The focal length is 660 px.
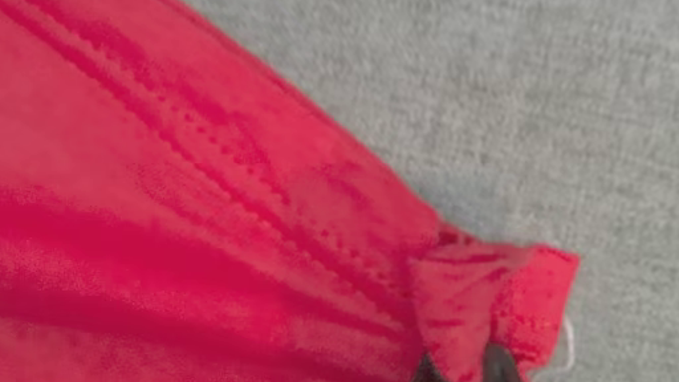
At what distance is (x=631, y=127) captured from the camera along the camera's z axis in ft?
0.322

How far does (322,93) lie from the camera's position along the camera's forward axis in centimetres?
10.4

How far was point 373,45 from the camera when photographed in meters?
0.104

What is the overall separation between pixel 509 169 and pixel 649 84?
26 mm

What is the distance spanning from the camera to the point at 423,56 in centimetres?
10.3

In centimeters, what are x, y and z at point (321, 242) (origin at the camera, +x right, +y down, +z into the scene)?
(-0.2, 0.8, 9.8)

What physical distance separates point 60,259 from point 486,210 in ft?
0.209

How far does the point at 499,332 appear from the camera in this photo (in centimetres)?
9.0

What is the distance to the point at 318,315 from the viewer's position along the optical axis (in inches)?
3.81

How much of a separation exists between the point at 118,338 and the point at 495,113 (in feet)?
0.218

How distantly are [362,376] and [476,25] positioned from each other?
5.6 centimetres

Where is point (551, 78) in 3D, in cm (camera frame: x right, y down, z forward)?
(3.3, -1.7, 10.1)

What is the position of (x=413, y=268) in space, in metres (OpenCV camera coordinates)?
(0.010, 0.011, 0.091)

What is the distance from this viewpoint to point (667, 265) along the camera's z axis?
9.5 centimetres

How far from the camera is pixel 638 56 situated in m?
0.100

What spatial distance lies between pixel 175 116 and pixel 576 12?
0.063m

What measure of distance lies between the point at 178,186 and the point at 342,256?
0.026 meters

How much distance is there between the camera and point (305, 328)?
0.318 feet
